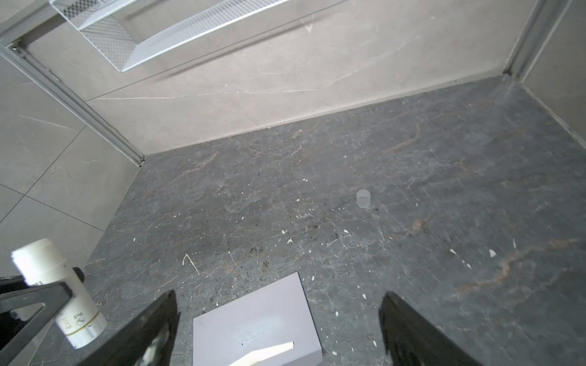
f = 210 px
What's the depth of the white glue stick at (39, 261) in this frame, in cm? Number only. -> 16.6
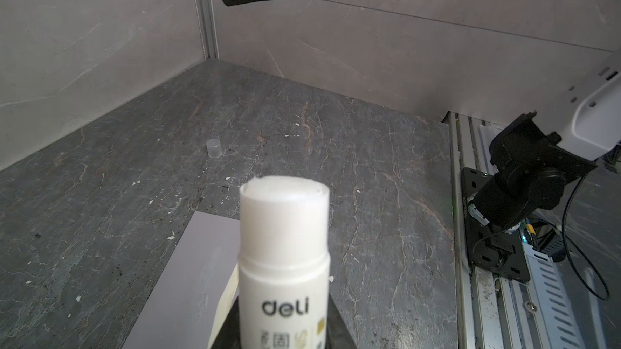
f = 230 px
What's the depth of the white glue stick at (283, 257) in this frame, in cm? Number only. -> 5.2
